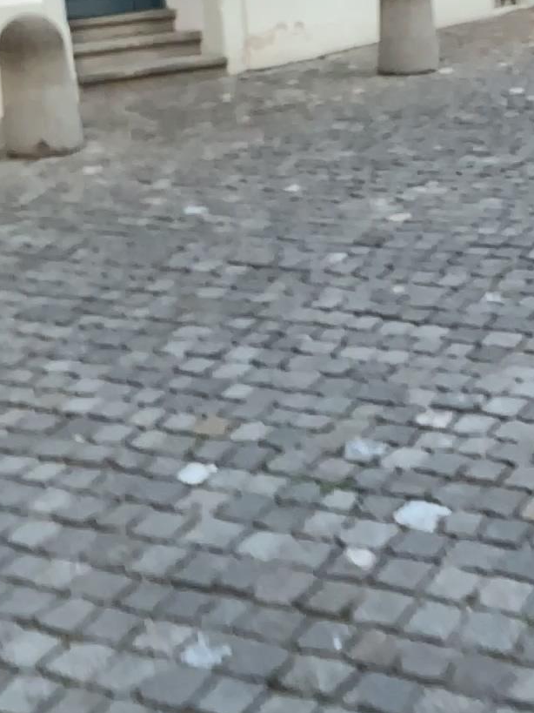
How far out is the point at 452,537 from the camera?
9.05ft

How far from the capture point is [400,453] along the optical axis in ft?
10.3

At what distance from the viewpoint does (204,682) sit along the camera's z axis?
239cm

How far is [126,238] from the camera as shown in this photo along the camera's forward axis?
4980mm

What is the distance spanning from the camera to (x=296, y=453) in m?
3.21

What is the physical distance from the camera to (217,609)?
2596 mm

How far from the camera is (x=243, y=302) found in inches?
166
